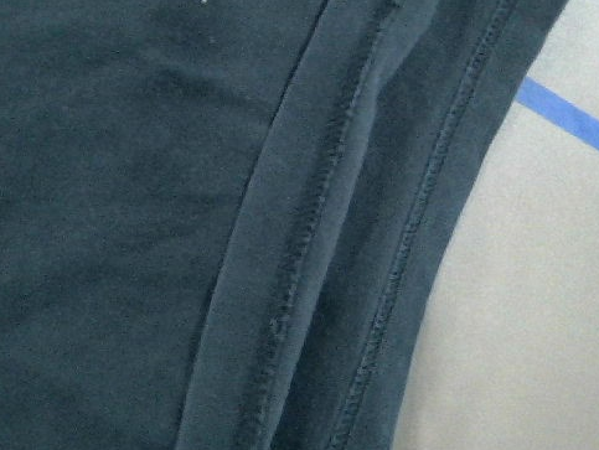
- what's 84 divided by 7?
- 84 divided by 7 is 12.
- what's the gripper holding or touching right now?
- no gripper is visible in the photo, so it can't be seen holding or touching anything.
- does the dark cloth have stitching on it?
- yes, there are lines of stitching running along the cloth.
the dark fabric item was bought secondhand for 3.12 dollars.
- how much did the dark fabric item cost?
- 3.12 dollars
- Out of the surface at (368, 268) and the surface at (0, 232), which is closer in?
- Between the surface at (368, 268) and the surface at (0, 232), the one closer to the camera is the surface at (0, 232).
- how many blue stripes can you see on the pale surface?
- there's one blue stripe.
